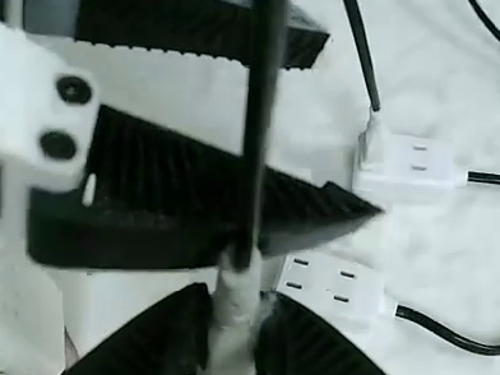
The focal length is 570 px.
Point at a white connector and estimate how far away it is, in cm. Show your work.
Position in the image: (398, 169)
Endpoints: (359, 152), (451, 191)
Apparent span = sqrt((451 - 359)^2 + (191 - 152)^2) = 100 px
Actual span: about 5.1 cm
Depth = focal length * actual span / apparent span = 570 * 5.1 / 100 = 29.1 cm
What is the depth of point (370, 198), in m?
0.299
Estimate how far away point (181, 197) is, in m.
0.105
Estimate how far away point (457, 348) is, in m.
0.263
